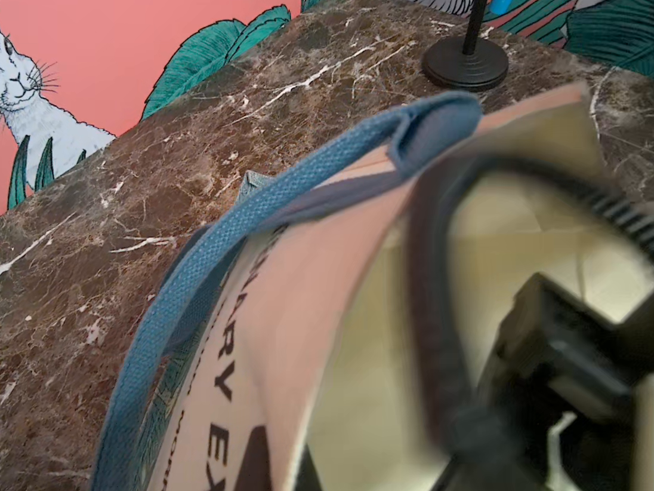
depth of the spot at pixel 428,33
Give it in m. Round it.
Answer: ~0.67 m
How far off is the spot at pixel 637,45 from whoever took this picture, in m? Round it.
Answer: ~0.66 m
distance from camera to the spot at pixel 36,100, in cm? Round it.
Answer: ~45 cm
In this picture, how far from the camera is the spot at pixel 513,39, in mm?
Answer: ~661 mm
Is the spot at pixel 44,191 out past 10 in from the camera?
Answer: Yes
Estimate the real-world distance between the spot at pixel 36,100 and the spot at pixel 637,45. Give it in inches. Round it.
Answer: ~34 in
